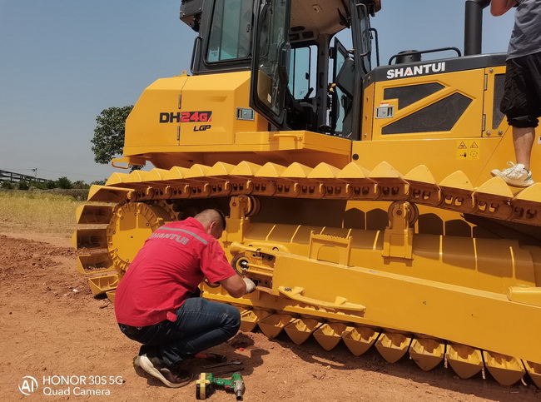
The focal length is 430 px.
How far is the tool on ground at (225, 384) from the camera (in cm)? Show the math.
Endpoints: (195, 386), (245, 387)
True size ≈ 30.9 cm
Apparent size = √((245 - 195)² + (387 - 386)²) = 50 px
Depth = focal length · true size / apparent size = 430 · 30.9 / 50 = 265.7 cm
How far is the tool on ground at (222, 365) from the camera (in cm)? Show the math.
Endpoints: (203, 366), (242, 362)
True size ≈ 28.1 cm
Apparent size = √((242 - 203)² + (366 - 362)²) = 39 px
Depth = focal length · true size / apparent size = 430 · 28.1 / 39 = 309.8 cm
